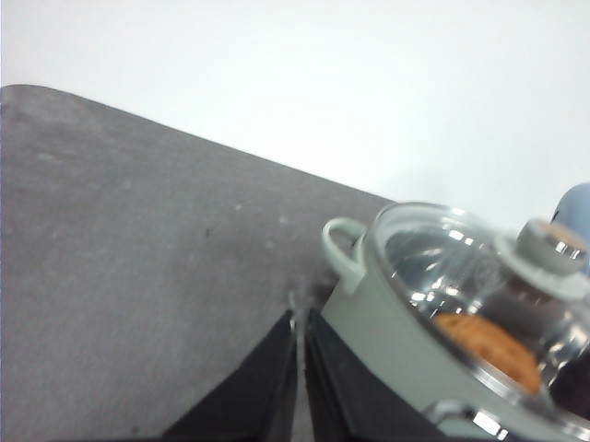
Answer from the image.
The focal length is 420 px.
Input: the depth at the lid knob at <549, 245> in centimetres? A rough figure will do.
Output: 29 cm
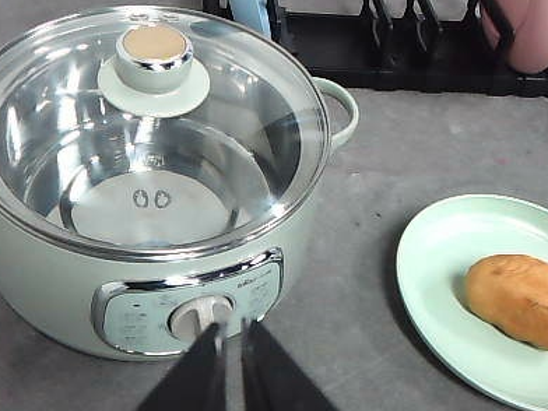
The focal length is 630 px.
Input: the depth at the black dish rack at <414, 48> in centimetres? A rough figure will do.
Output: 73 cm
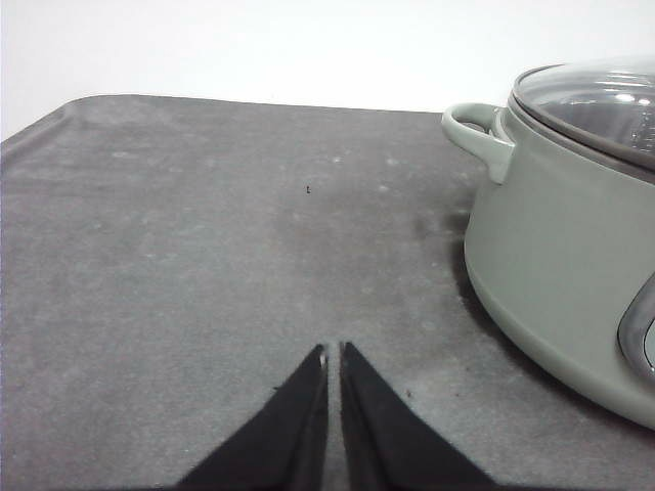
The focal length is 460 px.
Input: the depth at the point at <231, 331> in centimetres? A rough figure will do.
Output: 30 cm
